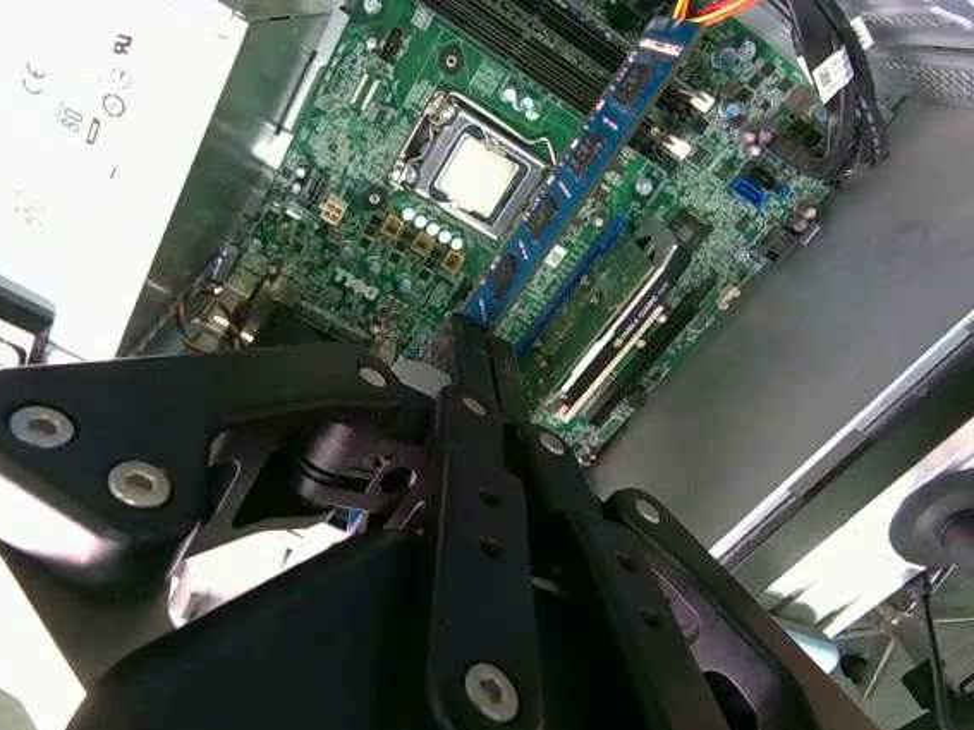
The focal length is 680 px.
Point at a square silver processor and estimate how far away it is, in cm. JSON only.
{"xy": [464, 162], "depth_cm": 33.5}
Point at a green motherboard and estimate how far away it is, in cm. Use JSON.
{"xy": [365, 256], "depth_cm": 36.7}
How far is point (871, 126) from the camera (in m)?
0.27
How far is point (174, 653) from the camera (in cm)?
6.3
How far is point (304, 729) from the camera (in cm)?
6.2
